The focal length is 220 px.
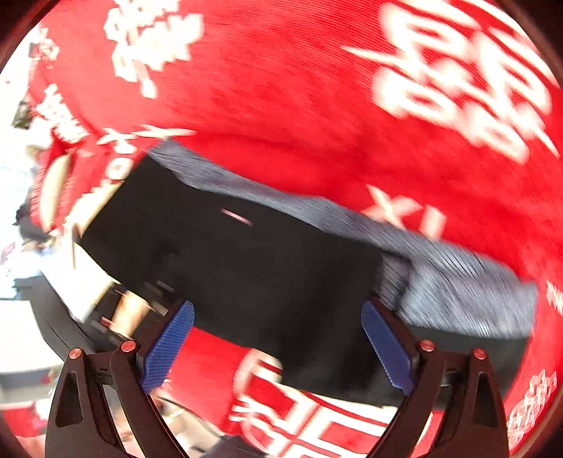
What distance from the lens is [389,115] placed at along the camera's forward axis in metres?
0.155

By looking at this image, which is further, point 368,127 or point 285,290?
point 285,290

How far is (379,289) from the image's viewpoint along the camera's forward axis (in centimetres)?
21.2

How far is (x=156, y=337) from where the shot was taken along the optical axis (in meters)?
0.076

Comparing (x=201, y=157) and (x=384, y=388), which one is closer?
(x=384, y=388)

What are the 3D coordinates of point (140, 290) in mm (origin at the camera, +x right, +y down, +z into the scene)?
(-151, 56, 202)

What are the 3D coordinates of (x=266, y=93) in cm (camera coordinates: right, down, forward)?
(-1.2, -15.7, 19.6)

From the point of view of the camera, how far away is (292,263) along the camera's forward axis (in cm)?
25.5

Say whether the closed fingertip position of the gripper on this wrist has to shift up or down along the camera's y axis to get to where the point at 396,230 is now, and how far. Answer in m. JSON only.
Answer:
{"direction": "up", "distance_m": 0.047}

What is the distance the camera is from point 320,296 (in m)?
0.239

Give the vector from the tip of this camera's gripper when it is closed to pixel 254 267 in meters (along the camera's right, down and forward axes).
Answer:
(-0.027, -0.003, 0.126)

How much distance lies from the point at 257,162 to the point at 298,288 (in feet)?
0.586

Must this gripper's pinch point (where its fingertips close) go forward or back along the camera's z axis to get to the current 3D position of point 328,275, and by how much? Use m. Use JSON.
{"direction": "forward", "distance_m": 0.113}

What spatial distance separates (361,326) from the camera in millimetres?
211

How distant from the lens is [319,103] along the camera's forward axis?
0.182 metres

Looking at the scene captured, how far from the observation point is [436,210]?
8.09 inches

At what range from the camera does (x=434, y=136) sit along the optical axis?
14.5 cm

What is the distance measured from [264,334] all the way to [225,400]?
0.151 metres

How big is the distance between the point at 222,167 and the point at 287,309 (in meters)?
0.227

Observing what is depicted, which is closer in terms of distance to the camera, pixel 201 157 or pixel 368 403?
pixel 368 403

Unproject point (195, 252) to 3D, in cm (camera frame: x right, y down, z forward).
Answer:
(-9.9, 1.5, 25.1)

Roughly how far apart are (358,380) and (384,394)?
0.039 metres

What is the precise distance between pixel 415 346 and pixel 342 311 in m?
0.163

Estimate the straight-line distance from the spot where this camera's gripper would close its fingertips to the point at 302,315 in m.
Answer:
0.126

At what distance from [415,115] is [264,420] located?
0.423 metres
